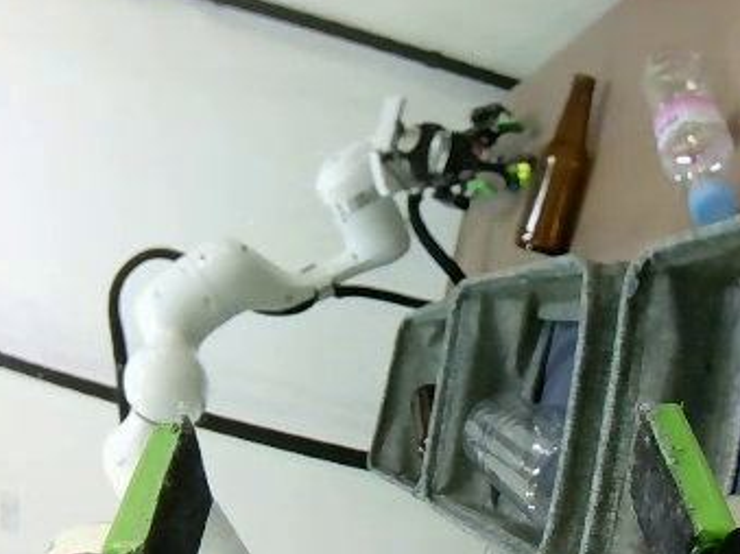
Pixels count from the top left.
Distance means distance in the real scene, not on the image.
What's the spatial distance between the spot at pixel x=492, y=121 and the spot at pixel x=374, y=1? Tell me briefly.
Roughly 32.8 inches.

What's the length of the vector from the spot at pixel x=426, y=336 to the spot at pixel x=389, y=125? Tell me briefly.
approx 11.4 inches

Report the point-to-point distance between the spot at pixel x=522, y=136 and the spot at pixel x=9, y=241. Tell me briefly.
Roughly 41.7 inches.

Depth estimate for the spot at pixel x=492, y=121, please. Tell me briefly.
Looks like 39.9 inches.

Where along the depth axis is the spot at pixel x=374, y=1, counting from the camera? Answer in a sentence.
It's 67.6 inches away.

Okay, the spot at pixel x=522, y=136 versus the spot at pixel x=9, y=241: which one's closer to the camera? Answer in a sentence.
It's the spot at pixel x=522, y=136.

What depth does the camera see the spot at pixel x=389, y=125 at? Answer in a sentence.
The camera is 41.3 inches from the spot at pixel x=389, y=125.

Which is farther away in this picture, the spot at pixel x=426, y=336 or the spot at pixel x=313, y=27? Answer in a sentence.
The spot at pixel x=313, y=27 is more distant.

